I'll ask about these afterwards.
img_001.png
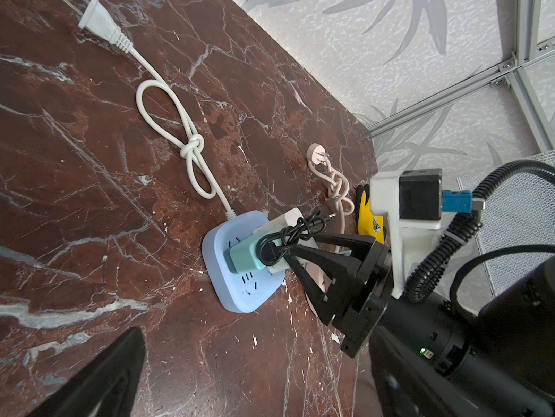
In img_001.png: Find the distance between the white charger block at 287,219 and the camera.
about 0.25 m
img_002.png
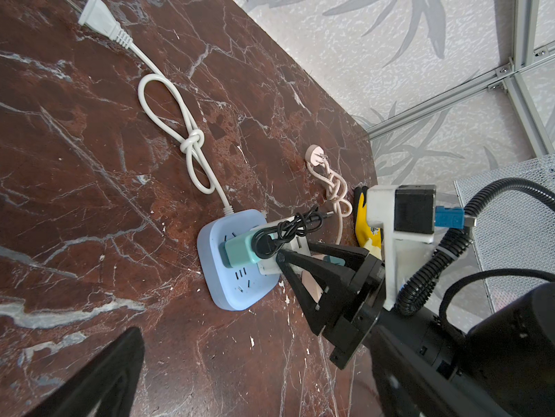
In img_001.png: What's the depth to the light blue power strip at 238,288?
about 0.25 m
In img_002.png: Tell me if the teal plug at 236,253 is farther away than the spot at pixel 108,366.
yep
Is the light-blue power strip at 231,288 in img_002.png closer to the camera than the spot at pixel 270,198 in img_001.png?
yep
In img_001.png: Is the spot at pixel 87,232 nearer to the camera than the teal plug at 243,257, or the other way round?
the spot at pixel 87,232
